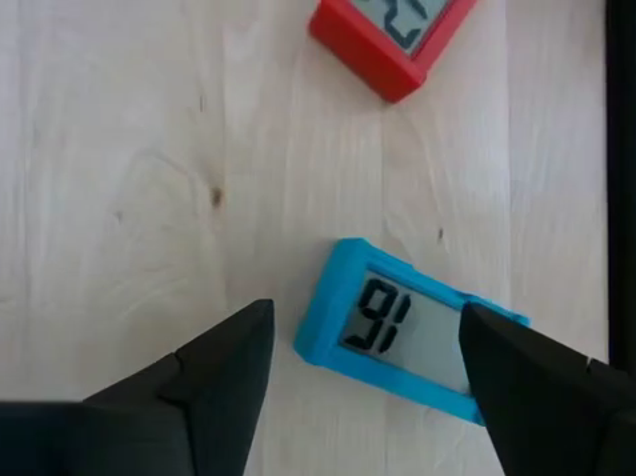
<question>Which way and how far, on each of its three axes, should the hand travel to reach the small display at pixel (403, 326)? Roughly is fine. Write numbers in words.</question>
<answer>Right: twelve millimetres, down: nine millimetres, forward: thirteen millimetres.</answer>
